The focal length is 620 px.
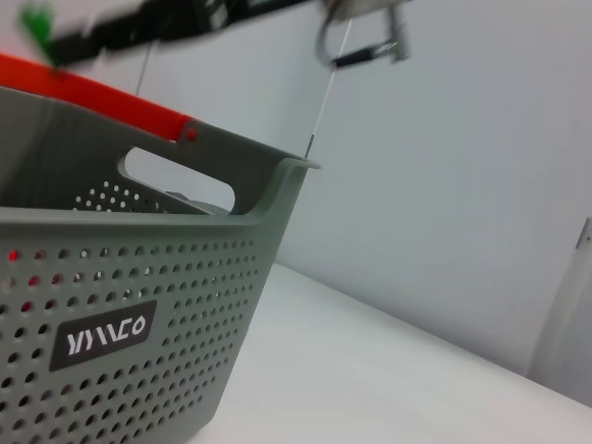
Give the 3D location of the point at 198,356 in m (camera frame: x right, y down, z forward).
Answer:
(-0.056, 0.077, 0.353)

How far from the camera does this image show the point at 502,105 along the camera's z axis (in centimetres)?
84.5

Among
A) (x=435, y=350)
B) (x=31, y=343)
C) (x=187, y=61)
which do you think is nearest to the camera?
(x=31, y=343)

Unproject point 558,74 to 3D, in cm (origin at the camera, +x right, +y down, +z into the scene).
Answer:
(34.1, -19.2, 82.1)

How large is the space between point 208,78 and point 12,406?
19.71 inches

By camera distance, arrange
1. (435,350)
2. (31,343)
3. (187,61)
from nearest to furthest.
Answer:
(31,343) → (187,61) → (435,350)

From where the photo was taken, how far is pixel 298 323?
2.352 ft

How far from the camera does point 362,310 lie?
2.838ft

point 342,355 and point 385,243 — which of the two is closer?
point 342,355

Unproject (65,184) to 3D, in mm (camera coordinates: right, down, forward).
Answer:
(-189, -31, 509)

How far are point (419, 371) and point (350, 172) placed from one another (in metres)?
0.34

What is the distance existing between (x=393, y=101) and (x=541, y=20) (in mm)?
214

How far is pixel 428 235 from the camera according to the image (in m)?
0.89

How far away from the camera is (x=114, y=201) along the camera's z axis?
499mm

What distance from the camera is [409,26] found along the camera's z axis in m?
0.89

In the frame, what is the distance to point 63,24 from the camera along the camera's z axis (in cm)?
50.4

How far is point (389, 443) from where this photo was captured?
19.69 inches

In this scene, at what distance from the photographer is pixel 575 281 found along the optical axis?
0.83m

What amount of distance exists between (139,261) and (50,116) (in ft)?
0.93

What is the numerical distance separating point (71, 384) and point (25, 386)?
0.080 feet

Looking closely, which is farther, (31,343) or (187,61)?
(187,61)

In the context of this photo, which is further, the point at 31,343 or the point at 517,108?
the point at 517,108

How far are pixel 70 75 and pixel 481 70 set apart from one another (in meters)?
0.56
